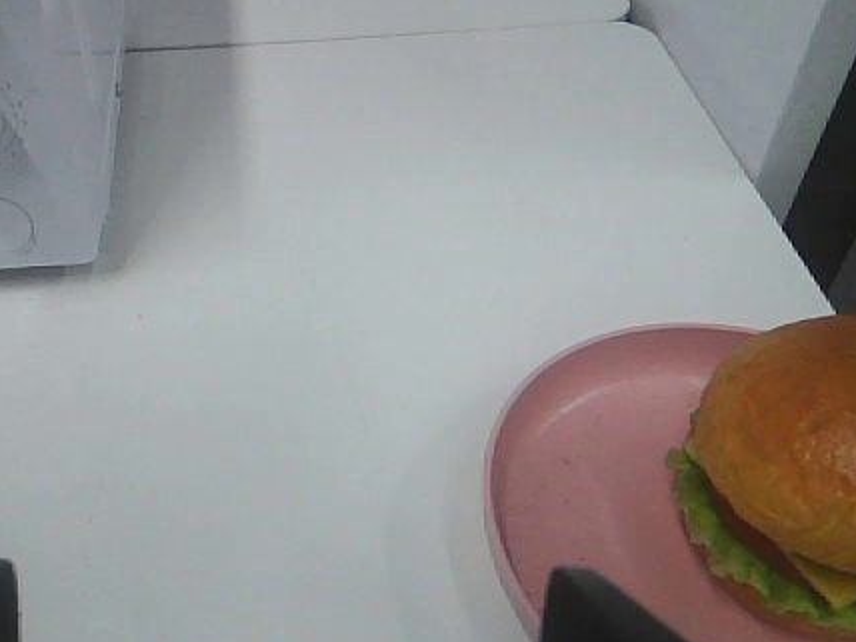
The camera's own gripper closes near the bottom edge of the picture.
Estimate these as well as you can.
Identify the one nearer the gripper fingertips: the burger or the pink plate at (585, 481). the burger
